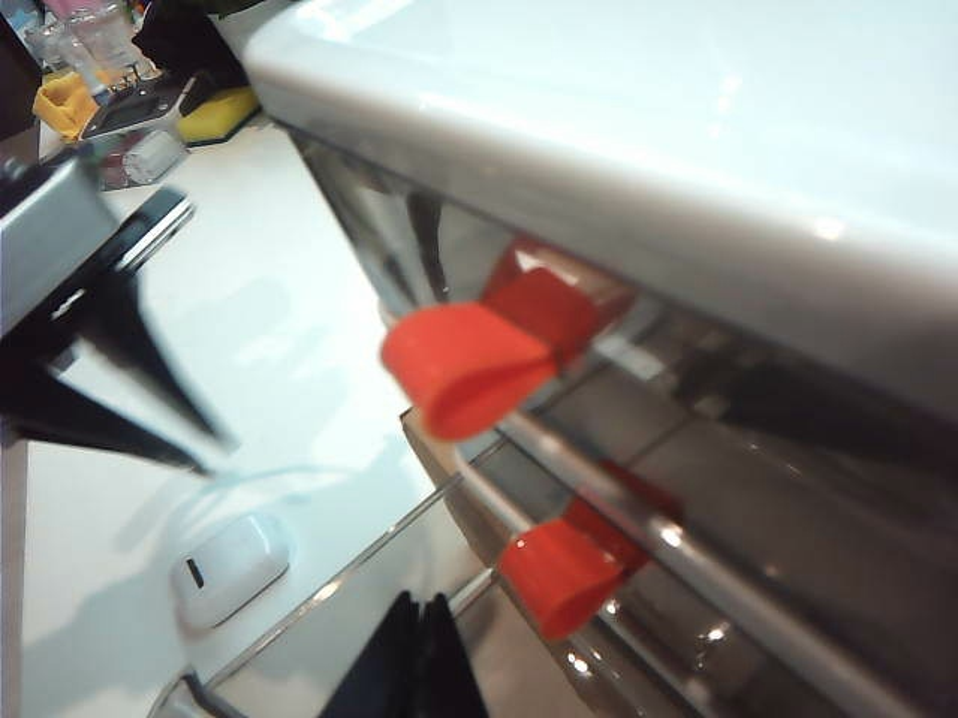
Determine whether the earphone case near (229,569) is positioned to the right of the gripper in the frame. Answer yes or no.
no
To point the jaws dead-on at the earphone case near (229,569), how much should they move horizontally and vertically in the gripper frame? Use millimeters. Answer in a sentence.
In the end effector's frame, pointing the fingers straight at the earphone case near (229,569) calls for a shift of 131 millimeters left and 203 millimeters down.
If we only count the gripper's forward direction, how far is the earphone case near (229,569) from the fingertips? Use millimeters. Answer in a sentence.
The forward offset of the earphone case near (229,569) from the gripper's fingertips along the gripper's pointing direction is 185 millimeters.
